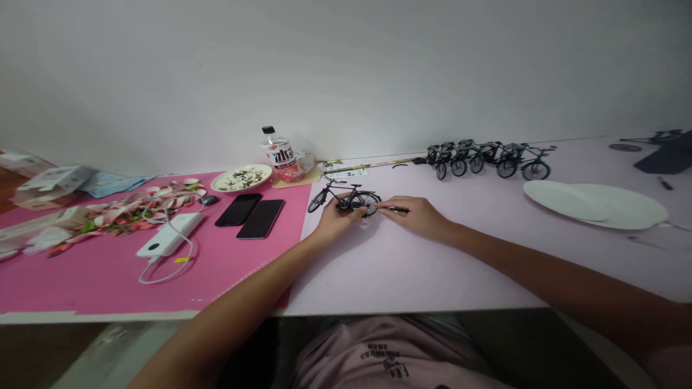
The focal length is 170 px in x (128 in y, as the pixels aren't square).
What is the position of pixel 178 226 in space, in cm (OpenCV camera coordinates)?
(-42.2, 10.5, 43.0)

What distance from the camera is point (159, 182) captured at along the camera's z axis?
731 millimetres

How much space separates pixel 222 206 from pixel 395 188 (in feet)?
1.809

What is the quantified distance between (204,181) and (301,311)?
2.379ft

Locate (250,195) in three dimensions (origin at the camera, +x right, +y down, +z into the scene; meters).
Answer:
(-0.297, 0.002, 0.537)

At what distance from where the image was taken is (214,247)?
398 millimetres

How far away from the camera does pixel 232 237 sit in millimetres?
420

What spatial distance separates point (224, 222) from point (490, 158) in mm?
827

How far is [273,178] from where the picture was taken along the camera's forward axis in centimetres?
64.3

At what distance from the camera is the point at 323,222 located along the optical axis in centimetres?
32.5

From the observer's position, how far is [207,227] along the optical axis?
1.506ft

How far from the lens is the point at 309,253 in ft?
0.964

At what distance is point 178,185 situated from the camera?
2.254 feet

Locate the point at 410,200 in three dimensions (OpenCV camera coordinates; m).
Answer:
(0.125, 0.013, 0.326)

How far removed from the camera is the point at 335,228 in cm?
31.1

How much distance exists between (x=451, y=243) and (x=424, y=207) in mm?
94
